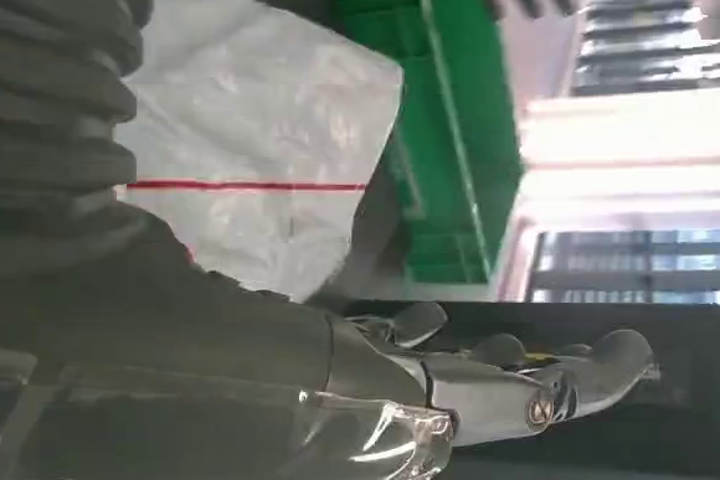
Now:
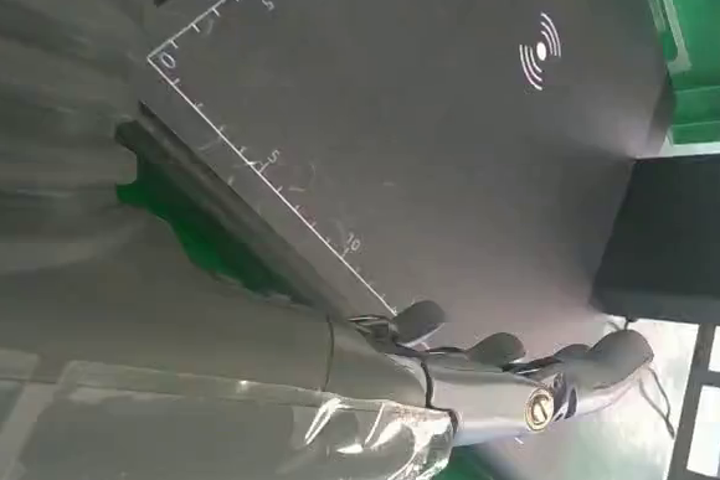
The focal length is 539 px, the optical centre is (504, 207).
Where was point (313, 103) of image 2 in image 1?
out of view
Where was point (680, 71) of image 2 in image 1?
[417, 219]
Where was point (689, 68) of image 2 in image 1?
[424, 218]
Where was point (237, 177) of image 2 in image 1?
out of view
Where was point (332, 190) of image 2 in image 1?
out of view
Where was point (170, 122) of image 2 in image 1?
out of view
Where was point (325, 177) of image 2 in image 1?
out of view
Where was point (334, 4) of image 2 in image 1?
out of view
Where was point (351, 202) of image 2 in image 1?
out of view
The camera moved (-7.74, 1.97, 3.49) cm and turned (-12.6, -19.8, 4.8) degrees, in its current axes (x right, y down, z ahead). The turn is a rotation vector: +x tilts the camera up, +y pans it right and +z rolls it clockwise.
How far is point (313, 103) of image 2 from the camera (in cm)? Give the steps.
In image 1: out of view, so can't triangulate
Depth ≈ 21.0 cm
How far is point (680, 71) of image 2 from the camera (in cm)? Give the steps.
In image 1: (417, 219)
Lens distortion: small
With the camera's turn undone = (417, 219) rotated by (12.6, 19.8, -4.8) degrees = (602, 97)
Disparity in x = 602 - 680 = -78 px
Pixels from centre = 602 - 504 = 98 px
Depth = (focal length × move right - pixels from centre × move ahead) / disparity = (539 × (-7.74) - 98 × 3.49) / (-78) = (-4171.86 - 342.02) / (-78) = -4513.88 / (-78) = 57.9 cm
